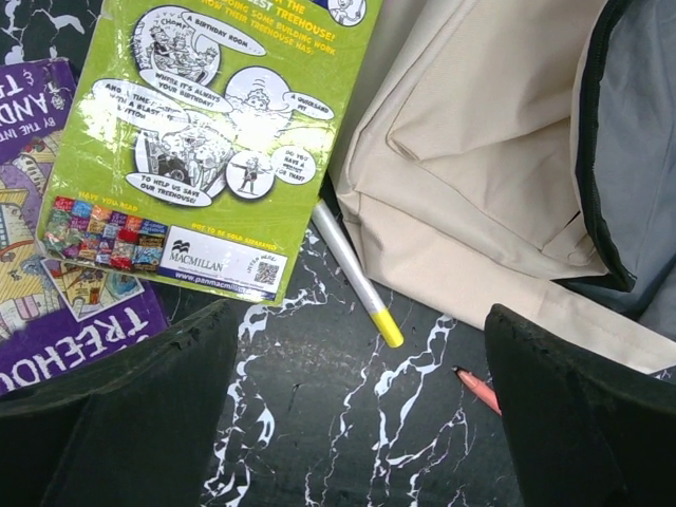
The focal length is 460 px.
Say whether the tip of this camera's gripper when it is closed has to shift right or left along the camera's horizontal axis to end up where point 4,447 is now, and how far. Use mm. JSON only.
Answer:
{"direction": "left", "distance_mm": 47}

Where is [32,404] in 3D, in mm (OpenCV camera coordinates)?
(-46, 23, 70)

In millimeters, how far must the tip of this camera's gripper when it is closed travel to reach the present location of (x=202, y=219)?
137

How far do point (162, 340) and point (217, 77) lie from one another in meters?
0.18

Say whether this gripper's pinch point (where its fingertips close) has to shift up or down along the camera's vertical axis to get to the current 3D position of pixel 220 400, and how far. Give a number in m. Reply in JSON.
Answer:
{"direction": "down", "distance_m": 0.024}

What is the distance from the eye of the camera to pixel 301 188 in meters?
0.27

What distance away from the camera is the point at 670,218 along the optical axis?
1.092ft

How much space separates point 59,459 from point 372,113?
0.23 metres

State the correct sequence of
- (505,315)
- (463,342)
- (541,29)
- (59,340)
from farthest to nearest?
(463,342)
(541,29)
(59,340)
(505,315)

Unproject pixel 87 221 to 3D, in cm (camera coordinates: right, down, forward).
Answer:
(-12.3, -1.6, 23.1)

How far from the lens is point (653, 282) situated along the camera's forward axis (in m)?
0.35

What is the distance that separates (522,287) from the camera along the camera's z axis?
330 mm

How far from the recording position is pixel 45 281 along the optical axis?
255mm

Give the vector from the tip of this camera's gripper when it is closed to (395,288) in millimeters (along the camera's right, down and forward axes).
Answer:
(32, 5, 159)

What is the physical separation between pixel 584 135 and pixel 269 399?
0.26 m

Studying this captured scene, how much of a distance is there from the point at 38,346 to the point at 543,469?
264 millimetres

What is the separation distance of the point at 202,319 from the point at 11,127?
0.20 metres

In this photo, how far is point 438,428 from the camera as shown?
0.35 m

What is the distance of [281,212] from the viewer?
26.9cm

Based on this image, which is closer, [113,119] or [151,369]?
[151,369]

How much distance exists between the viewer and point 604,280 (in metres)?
0.32

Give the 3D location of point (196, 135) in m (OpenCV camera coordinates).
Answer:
(-0.074, -0.062, 0.245)

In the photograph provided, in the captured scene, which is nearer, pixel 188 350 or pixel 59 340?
pixel 188 350

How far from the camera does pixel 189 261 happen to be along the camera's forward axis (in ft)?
0.83

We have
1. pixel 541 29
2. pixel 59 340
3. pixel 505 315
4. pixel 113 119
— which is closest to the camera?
pixel 505 315

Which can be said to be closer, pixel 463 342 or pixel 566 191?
pixel 566 191

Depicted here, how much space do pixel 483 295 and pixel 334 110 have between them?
0.17 meters
